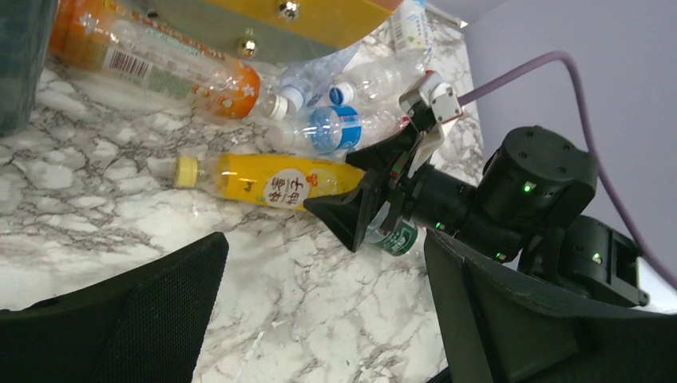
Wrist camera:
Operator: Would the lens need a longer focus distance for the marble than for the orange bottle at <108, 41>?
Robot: Yes
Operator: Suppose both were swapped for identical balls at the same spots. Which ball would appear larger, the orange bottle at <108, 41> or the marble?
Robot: The orange bottle
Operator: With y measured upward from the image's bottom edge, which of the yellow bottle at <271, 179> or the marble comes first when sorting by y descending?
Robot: The yellow bottle
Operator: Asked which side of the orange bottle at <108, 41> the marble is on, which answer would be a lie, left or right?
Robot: Left
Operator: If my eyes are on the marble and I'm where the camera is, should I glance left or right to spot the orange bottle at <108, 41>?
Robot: Left
